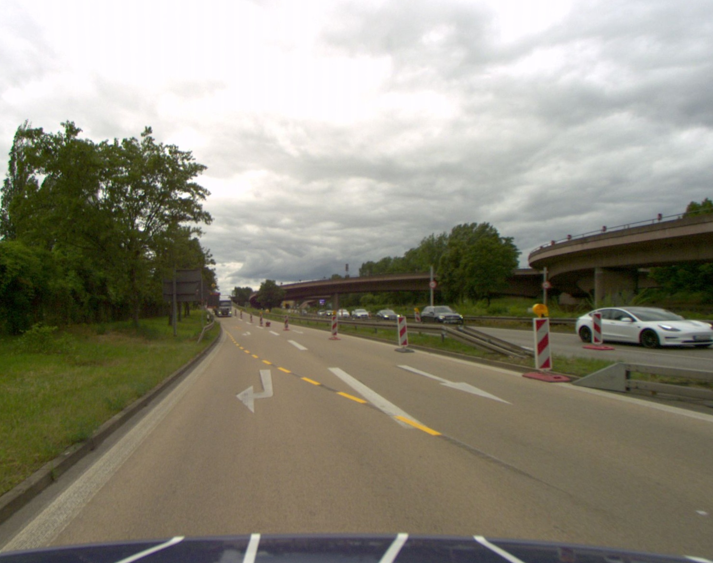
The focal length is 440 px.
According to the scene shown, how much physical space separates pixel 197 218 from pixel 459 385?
17.4 meters

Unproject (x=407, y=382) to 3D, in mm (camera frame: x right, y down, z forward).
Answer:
(1022, 2296, 10174)

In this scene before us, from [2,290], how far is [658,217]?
144 feet

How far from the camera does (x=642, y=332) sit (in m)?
17.7

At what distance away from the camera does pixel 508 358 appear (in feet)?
41.9

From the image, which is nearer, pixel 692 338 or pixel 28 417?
pixel 28 417

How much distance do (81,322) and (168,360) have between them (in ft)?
44.1

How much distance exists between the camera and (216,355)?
52.5 feet

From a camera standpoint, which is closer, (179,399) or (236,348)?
(179,399)

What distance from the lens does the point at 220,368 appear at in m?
12.4

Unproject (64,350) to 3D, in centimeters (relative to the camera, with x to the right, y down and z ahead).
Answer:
(-1033, 238, 1340)

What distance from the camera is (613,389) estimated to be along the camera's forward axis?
8.47 meters

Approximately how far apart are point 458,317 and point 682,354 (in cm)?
1944

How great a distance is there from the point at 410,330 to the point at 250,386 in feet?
35.9

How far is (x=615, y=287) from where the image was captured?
164 feet

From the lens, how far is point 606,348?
18.7m

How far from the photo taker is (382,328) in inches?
909

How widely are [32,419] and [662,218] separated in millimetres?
44356

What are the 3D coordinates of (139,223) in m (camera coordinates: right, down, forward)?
(-11.55, -3.15, 21.44)

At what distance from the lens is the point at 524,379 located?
35.3 ft

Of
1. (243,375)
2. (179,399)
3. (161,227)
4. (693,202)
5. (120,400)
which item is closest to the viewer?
(120,400)

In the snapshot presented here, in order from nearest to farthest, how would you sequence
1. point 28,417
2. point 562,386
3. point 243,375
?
point 28,417
point 562,386
point 243,375

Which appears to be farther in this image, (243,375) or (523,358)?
(523,358)
